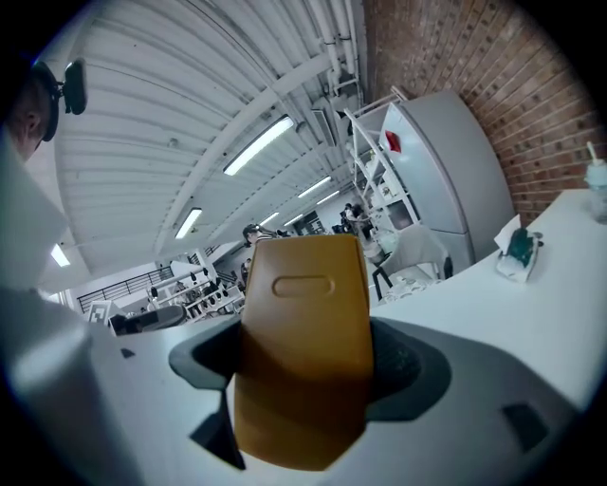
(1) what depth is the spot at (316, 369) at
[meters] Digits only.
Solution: 0.07
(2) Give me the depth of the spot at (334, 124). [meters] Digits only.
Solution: 2.08
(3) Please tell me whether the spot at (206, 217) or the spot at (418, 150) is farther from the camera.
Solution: spot at (206, 217)
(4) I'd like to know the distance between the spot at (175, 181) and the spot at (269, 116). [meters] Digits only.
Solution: 1.83
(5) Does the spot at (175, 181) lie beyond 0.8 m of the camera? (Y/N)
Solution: Y
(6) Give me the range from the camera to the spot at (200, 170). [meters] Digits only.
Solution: 1.78
